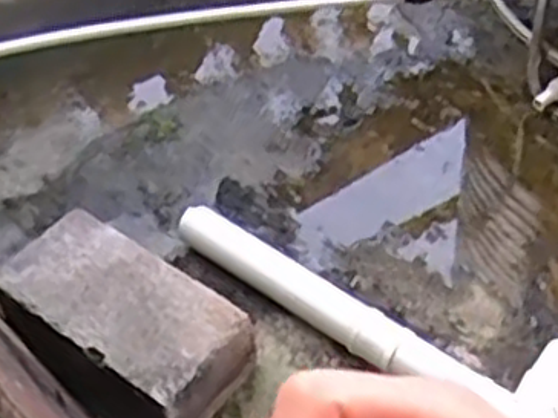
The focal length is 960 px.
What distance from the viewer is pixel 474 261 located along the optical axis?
173.1 cm

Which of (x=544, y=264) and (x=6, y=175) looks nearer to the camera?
(x=544, y=264)

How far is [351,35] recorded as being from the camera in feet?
7.079

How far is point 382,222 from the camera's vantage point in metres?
1.835

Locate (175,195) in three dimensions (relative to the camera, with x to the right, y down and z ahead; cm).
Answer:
(-19.6, -2.7, 188.0)

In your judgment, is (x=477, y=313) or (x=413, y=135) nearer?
(x=477, y=313)

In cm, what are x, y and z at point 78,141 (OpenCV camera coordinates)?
(-40.8, -13.9, 203.8)

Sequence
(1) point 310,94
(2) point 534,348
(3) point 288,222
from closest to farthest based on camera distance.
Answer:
(2) point 534,348 → (3) point 288,222 → (1) point 310,94

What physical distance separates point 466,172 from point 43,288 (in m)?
0.838

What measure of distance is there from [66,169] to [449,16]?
885 millimetres

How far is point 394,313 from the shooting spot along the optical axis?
166.9cm

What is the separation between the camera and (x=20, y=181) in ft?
6.531

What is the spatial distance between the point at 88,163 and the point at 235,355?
648mm

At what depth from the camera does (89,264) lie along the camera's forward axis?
159.7 cm

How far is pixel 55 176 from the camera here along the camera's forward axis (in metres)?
1.977

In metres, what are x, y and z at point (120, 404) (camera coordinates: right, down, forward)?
(-0.241, 0.301, 1.518)

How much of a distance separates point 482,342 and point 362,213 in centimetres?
37.4

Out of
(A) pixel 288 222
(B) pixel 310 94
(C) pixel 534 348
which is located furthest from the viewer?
(B) pixel 310 94

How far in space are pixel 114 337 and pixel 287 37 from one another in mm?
1024

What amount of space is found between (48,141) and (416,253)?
0.809 metres

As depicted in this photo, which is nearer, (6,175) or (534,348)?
(534,348)

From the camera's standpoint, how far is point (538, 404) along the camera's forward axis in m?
1.442

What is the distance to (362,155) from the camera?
193.5cm
